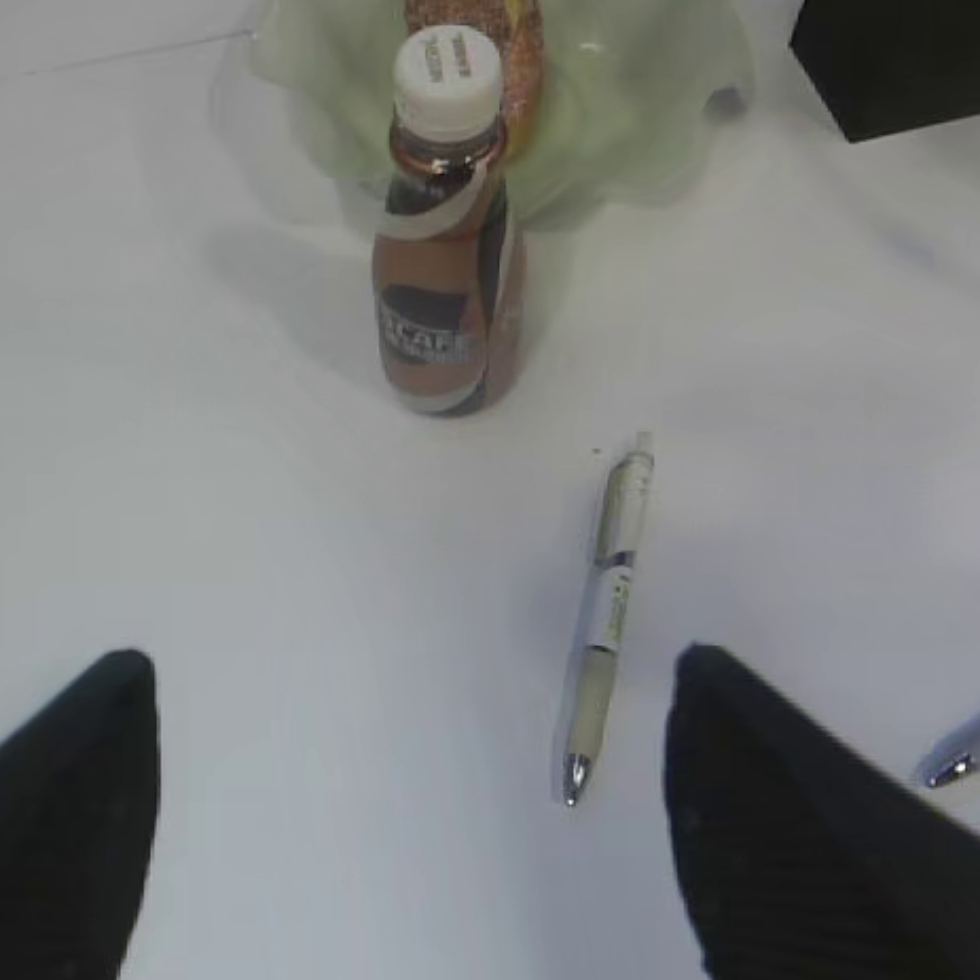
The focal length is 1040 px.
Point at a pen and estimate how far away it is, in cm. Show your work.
Pixel: (629, 481)
Edges: (569, 805), (635, 445)
Apparent size = sqrt((635 - 569)^2 + (805 - 445)^2) = 366 px
True size ≈ 14.0 cm
Distance from the camera = focal length * true size / apparent size = 1040 * 14.0 / 366 = 39.8 cm
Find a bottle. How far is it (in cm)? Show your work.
Pixel: (449, 248)
Edges: (382, 220), (513, 220)
Apparent size = 513 - 382 = 131 px
True size ≈ 4.4 cm
Distance from the camera = focal length * true size / apparent size = 1040 * 4.4 / 131 = 34.9 cm
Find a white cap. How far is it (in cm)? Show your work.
Pixel: (449, 79)
Edges: (448, 26), (448, 142)
Apparent size = 142 - 26 = 116 px
True size ≈ 3.3 cm
Distance from the camera = focal length * true size / apparent size = 1040 * 3.3 / 116 = 29.6 cm
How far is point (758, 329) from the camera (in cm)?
44.6
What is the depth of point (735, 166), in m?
0.489
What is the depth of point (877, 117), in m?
0.480
